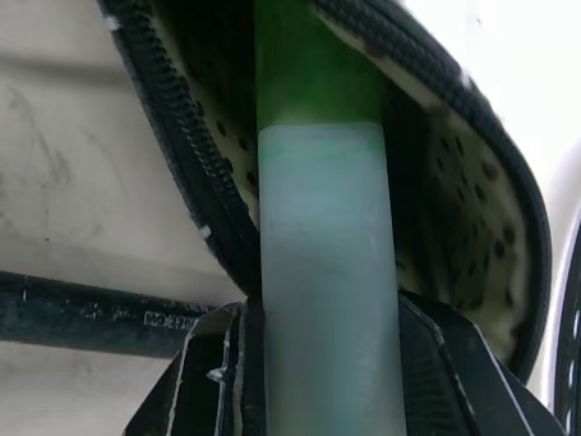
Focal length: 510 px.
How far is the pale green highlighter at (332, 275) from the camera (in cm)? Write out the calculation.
True span ≈ 2.2 cm
Opposite edges: (263, 280), (394, 271)
Span in pixels = √((394 − 263)² + (280 − 271)²) = 131 px
Depth = focal length × true span ÷ span in pixels = 510 × 2.2 ÷ 131 = 8.6 cm
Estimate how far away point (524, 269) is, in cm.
9.1
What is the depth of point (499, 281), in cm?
9.4
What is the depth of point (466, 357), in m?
0.069
